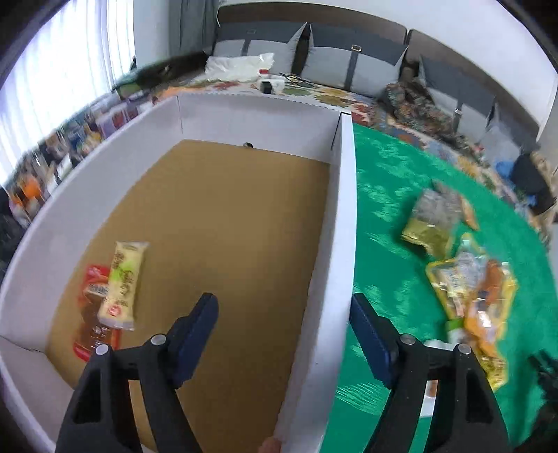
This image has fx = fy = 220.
the depth at the point at 297,161?
Estimated at 32.2cm.
From where this photo was taken, how far away is the point at 348,117?
Around 25.6cm.
Would the point at 118,123 be farther from the viewpoint than the point at 308,224? (yes/no)
Yes.
Which one's further back, the point at 184,248 or the point at 409,344?
The point at 184,248 is further away.
